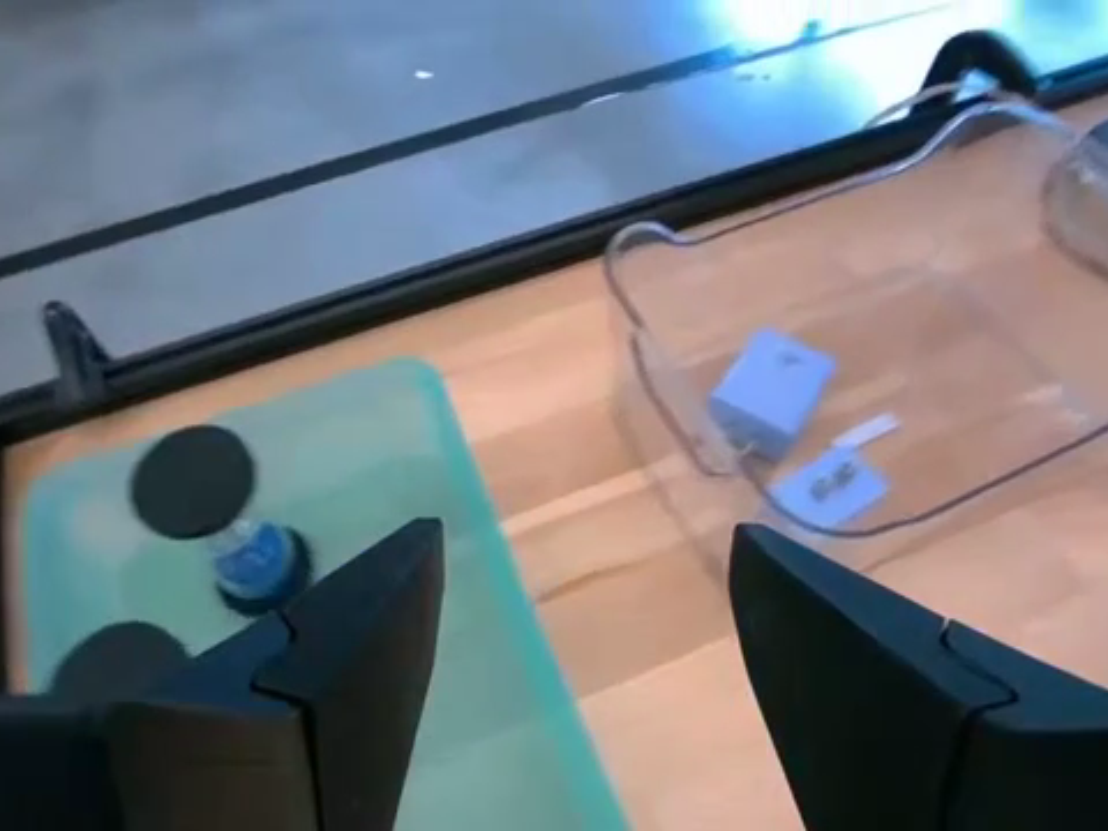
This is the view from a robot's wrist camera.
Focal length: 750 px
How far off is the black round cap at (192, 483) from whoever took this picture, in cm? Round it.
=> approximately 28 cm
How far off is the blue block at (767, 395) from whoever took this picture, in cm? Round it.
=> approximately 38 cm
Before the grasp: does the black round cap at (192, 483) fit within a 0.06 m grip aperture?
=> yes
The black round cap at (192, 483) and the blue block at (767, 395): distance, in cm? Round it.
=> approximately 27 cm
